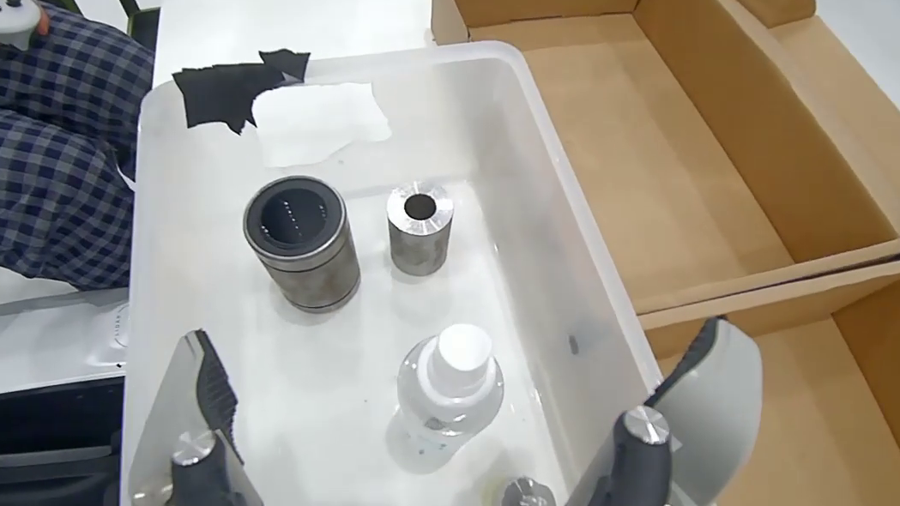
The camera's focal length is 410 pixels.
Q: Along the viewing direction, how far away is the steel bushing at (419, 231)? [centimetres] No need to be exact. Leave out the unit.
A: 23
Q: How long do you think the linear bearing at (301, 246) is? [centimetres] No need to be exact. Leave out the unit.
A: 8
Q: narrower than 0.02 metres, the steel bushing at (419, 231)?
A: No.
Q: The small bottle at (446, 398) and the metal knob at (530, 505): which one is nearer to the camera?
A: small bottle
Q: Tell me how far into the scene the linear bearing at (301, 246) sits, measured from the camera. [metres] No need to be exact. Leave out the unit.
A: 0.20
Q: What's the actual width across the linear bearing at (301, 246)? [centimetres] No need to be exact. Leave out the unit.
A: 5
